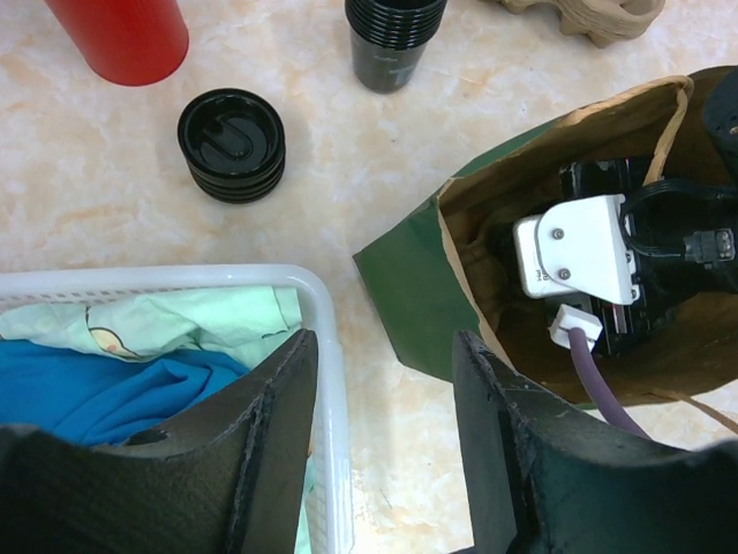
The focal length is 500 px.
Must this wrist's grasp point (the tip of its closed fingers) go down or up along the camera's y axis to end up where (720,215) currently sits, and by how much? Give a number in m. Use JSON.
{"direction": "up", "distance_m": 0.051}

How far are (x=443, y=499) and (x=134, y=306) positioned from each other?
1.015 feet

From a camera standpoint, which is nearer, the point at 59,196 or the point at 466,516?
the point at 466,516

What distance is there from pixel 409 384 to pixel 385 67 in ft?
0.991

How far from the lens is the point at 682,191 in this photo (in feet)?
0.850

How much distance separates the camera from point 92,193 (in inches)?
19.01

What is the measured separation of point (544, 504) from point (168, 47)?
54.1 centimetres

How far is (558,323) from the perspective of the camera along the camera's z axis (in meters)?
0.227

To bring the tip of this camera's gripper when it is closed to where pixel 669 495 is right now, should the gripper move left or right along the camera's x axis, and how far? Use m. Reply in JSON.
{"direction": "right", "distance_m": 0.021}

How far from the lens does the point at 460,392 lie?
5.13 inches

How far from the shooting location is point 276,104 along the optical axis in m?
0.520

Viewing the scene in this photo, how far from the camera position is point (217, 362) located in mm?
396

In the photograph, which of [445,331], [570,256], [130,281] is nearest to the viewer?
[570,256]

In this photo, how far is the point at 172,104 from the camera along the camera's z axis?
1.673 ft

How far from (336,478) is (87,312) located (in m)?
0.213

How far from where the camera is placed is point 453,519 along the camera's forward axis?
1.461ft

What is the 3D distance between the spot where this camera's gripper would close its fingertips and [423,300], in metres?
0.167

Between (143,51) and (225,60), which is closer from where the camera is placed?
(143,51)

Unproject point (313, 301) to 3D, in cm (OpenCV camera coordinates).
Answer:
(-4.1, 1.8, 37.4)

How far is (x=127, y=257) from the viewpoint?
47.2 centimetres

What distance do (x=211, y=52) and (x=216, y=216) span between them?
18.3cm

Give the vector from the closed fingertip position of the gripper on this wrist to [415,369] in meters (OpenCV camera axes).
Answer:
(0.036, 0.061, 0.281)

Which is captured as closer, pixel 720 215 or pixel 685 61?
pixel 720 215

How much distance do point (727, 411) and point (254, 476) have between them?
571mm

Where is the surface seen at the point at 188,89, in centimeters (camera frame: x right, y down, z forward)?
(-18.5, -19.3, 51.6)

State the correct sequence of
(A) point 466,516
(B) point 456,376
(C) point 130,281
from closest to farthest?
1. (B) point 456,376
2. (C) point 130,281
3. (A) point 466,516

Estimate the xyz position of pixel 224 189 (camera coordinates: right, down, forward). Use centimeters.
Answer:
(-13.0, -7.8, 45.1)
